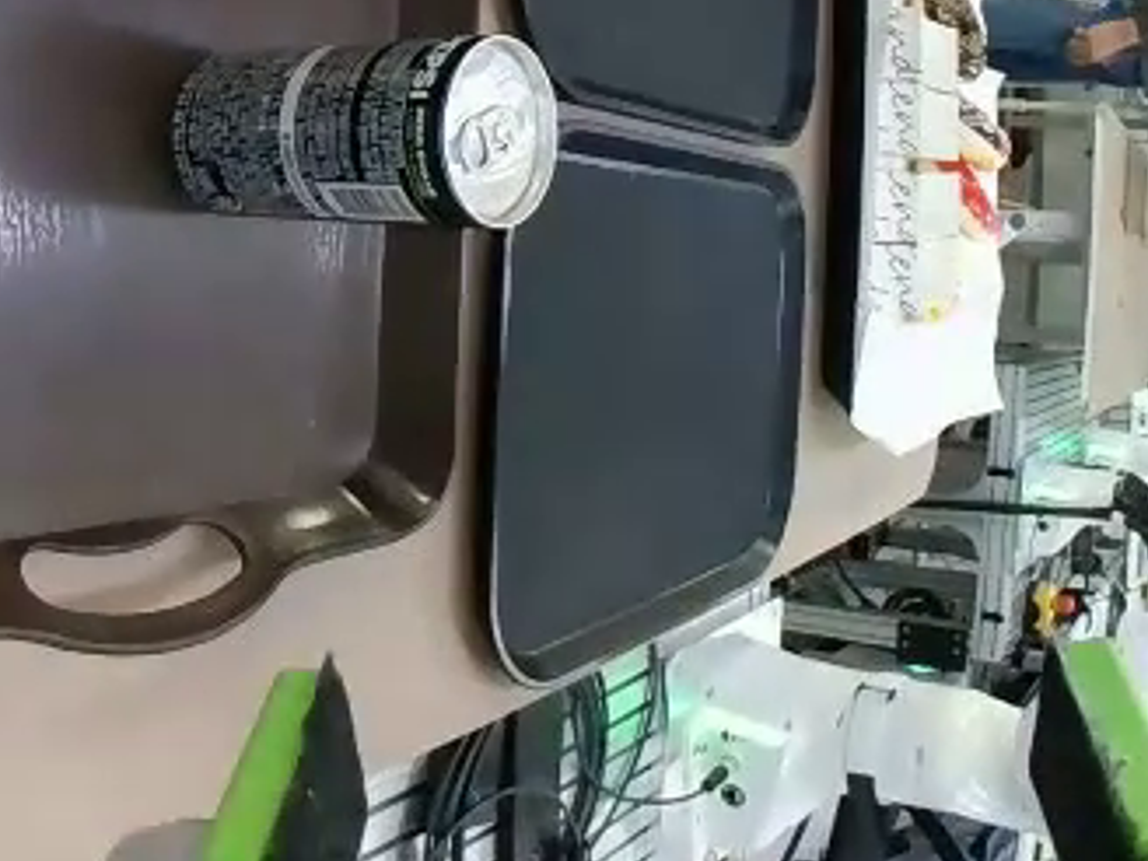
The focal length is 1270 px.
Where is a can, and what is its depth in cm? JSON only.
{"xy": [435, 127], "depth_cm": 31.3}
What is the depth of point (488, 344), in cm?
53.6
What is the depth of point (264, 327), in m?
0.420
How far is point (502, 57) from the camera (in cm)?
33.2
